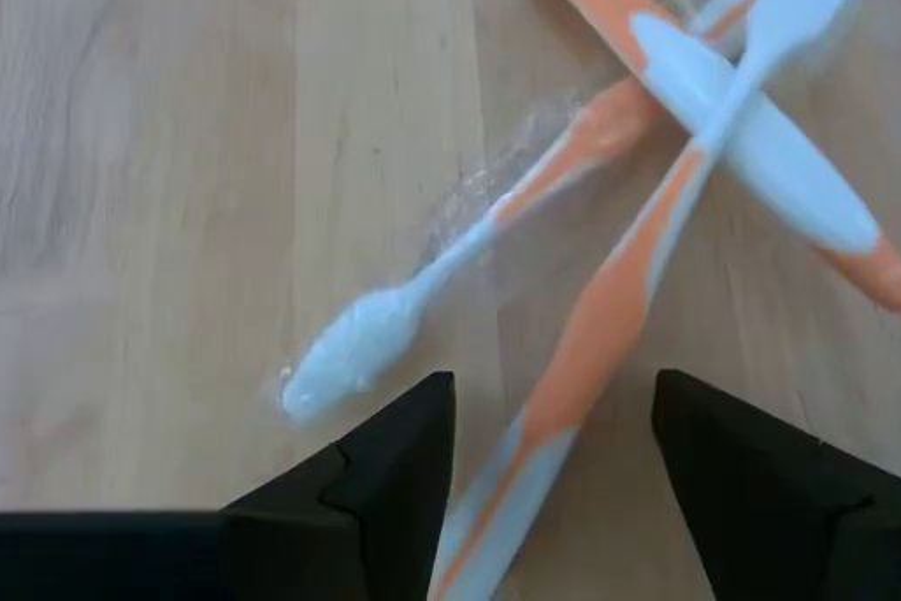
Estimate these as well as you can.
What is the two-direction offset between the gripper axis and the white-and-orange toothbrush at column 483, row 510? 1.3 cm left / 1.4 cm down
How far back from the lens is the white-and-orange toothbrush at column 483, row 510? about 9.8 cm
